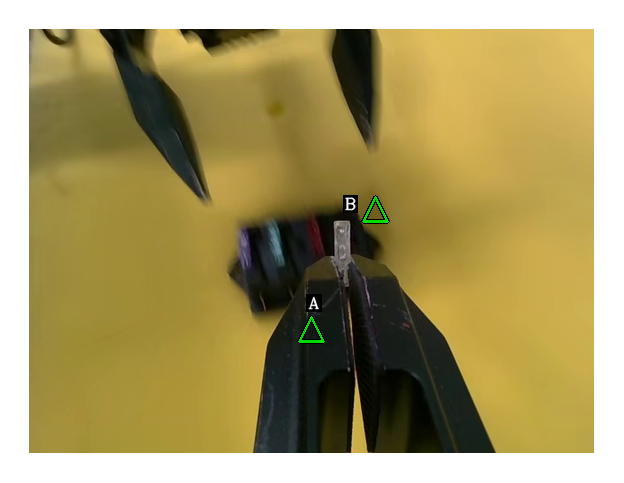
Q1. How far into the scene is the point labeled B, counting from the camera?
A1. 19.3 cm.

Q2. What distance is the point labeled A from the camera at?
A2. 6.4 cm.

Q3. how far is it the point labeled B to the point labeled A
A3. 13.8 cm.

